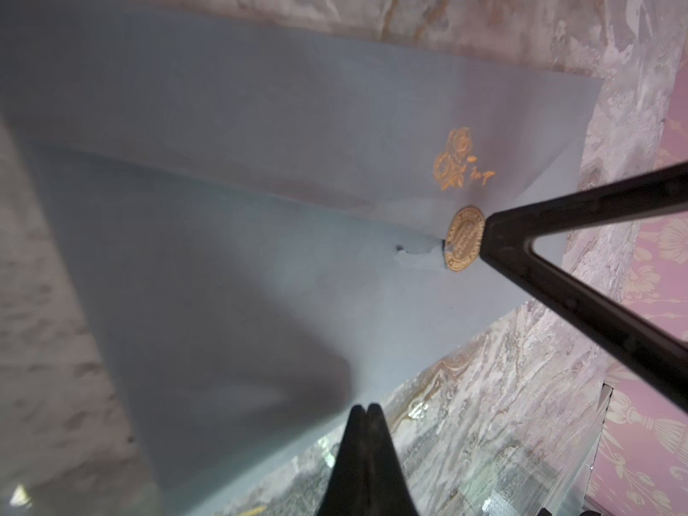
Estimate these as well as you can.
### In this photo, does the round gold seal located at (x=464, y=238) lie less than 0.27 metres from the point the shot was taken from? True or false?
true

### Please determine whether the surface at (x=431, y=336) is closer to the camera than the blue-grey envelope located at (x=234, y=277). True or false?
false

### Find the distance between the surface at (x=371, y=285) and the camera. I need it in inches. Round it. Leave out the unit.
4

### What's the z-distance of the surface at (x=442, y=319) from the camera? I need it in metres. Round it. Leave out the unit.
0.12

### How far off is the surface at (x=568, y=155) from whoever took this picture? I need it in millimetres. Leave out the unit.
148

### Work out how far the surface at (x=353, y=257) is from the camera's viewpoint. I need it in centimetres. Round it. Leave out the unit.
9

